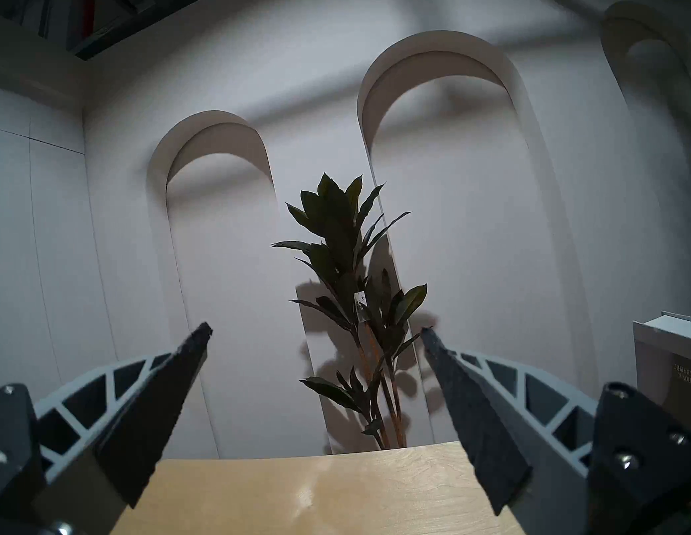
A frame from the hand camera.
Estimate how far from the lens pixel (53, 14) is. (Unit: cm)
Approximately 221.5cm.
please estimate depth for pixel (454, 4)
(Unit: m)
Its depth is about 1.429m.
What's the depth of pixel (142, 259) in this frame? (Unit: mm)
1724mm from the camera.
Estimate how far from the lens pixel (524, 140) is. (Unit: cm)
It's about 156.8cm away.
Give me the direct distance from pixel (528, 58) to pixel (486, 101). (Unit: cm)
29.0cm or so.
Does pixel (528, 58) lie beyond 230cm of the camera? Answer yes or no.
No
